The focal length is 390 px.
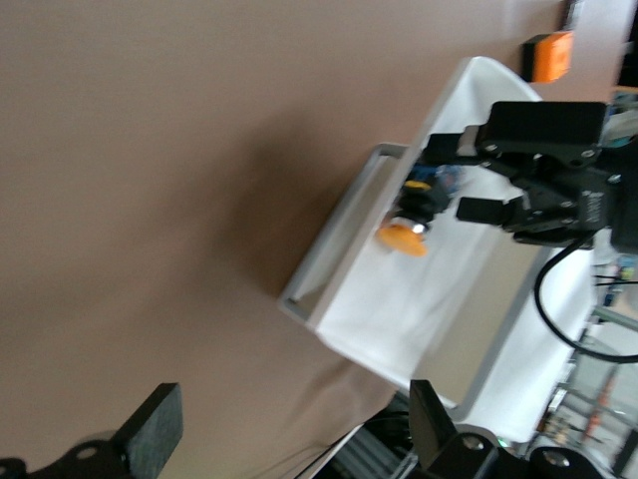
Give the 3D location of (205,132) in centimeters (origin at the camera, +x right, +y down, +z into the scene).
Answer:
(-12.2, -11.7, 40.3)

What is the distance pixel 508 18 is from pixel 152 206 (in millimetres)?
719

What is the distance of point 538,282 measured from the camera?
353 mm

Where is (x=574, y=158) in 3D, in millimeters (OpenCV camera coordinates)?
(173, -59, 263)

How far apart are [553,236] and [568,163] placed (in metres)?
0.076

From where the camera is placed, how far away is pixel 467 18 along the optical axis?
0.629 m

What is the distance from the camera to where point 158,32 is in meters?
0.345

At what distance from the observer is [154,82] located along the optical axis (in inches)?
13.97

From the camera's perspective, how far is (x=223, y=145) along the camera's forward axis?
16.59 inches

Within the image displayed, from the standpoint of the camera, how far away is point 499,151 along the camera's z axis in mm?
283

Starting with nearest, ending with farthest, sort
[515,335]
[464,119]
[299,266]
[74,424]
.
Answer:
[464,119] < [515,335] < [74,424] < [299,266]

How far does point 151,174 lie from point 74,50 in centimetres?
11.7

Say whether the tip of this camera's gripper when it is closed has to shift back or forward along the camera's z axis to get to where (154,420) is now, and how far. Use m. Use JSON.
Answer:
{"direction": "back", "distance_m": 0.039}

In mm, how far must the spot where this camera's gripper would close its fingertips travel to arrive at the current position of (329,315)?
148

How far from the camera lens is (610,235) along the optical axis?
0.284 meters

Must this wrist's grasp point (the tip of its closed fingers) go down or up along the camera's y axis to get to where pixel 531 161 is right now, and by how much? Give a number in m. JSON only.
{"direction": "up", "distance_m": 0.124}

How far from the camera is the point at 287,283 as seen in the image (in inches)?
21.78

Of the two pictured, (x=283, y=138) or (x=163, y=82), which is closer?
(x=163, y=82)

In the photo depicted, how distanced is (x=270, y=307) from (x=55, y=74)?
1.178ft

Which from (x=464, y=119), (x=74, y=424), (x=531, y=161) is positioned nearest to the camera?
(x=531, y=161)

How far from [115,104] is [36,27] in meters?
0.071

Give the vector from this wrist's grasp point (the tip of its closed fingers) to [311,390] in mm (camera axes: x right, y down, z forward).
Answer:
(-8, 195, 512)

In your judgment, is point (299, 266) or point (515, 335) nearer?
point (515, 335)

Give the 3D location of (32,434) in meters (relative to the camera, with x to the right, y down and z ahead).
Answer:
(-0.290, 0.191, 0.384)

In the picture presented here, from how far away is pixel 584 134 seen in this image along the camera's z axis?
0.825ft

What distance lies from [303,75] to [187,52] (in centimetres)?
14.2

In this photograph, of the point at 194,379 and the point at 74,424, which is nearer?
the point at 74,424
